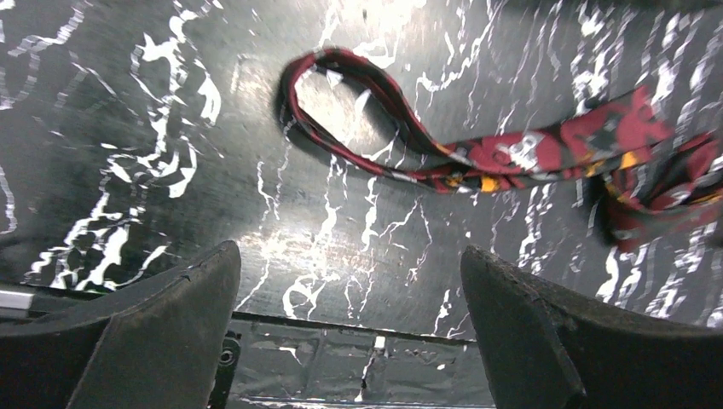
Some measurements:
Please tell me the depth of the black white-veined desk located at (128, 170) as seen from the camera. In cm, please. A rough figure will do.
Somewhere near 22 centimetres.

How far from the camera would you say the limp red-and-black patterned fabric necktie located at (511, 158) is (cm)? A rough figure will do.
31 centimetres or so.

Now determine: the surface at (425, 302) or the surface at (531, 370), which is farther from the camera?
The surface at (425, 302), by depth.

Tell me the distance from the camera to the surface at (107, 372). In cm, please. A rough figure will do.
7 centimetres.

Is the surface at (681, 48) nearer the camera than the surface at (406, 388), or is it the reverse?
Looks like the surface at (406, 388).

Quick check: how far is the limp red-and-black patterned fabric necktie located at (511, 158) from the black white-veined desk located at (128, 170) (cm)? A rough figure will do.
I'd say 28 centimetres.

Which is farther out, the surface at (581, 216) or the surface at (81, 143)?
The surface at (581, 216) is farther.

